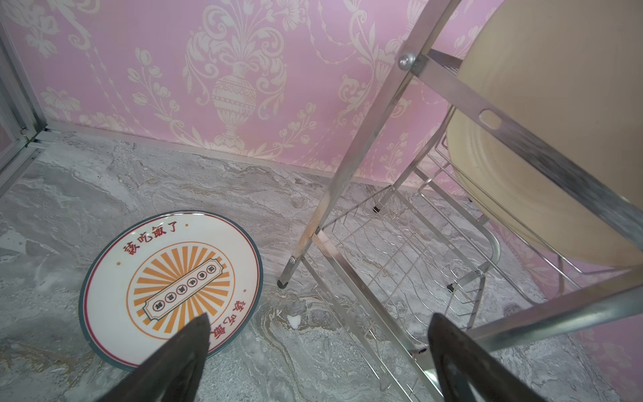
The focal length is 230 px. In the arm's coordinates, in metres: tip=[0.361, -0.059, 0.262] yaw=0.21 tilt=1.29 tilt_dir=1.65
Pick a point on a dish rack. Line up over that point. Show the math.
Dish rack: pixel (360, 146)
Where the gripper would land: (236, 398)
Gap right in the image ≈ 0.032 m
Gap up in the image ≈ 0.128 m
Image right, in the arm's axes = (cos(yaw), sin(yaw)) = (cos(0.21), sin(0.21)) = (0.978, 0.208)
Image up, in the arm's axes = (-sin(yaw), cos(yaw)) = (-0.208, 0.978)
Move = gap right × image right + gap up × image up = 0.032 × (0.978, 0.208) + 0.128 × (-0.208, 0.978) = (0.005, 0.132) m
Goal = tip + move = (0.361, -0.059) + (0.005, 0.132) = (0.366, 0.073) m
Distance to move = √(0.005² + 0.132²) = 0.132 m
Lined up before the move (within 0.02 m)? 0.132 ≥ 0.02, so no
